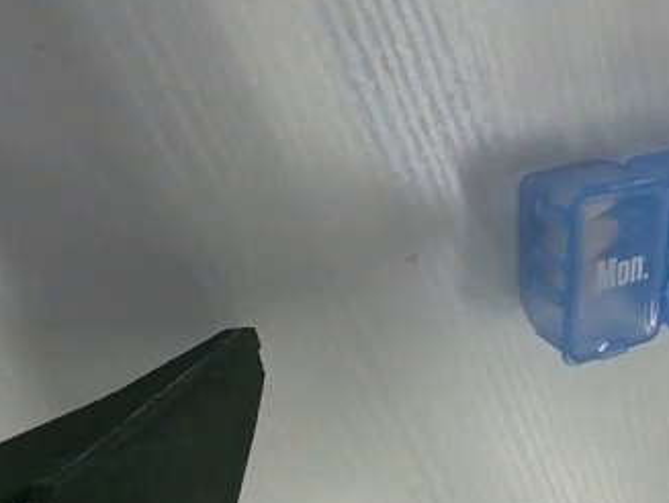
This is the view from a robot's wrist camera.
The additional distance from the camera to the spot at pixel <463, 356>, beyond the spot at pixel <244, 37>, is 37 millimeters.
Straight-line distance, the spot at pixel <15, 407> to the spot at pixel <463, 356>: 90 millimeters.
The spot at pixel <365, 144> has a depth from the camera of 157 millimeters.
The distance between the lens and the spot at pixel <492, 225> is 173 millimeters.
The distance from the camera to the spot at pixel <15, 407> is 151 millimeters.
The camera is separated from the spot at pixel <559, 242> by 159 millimeters.
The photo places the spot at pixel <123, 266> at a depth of 149 millimeters.
